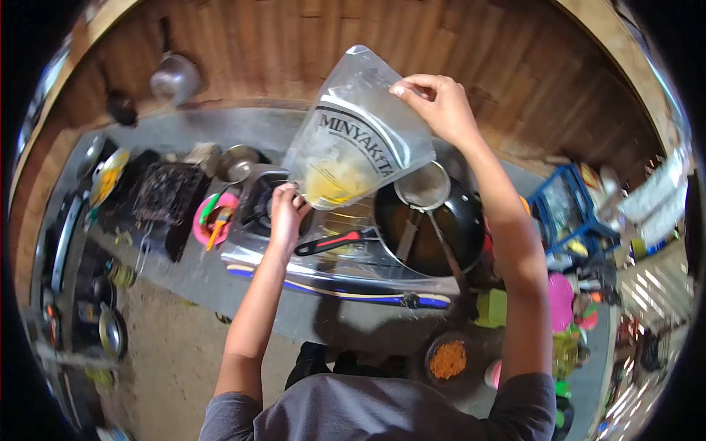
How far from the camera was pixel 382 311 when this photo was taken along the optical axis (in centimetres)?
66.1

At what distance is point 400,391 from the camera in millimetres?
220

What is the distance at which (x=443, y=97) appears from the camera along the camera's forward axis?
225 millimetres

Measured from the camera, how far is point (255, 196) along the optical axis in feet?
2.115

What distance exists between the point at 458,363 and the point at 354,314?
38.8cm

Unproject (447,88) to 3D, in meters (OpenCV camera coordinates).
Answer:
(0.108, -0.166, 0.219)

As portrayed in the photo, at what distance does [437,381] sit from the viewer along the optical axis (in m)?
0.562

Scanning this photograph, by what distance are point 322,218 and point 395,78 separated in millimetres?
451

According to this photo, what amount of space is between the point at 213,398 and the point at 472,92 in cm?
78.3

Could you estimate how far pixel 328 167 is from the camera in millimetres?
377

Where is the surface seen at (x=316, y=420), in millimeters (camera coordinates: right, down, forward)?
(-44, 212, 177)

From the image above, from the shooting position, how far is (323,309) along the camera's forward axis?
25.83 inches

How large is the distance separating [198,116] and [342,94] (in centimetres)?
70.6

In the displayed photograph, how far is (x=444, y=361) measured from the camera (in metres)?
0.589

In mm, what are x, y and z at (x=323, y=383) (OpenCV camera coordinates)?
(-43, 204, 241)

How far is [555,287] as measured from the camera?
535mm
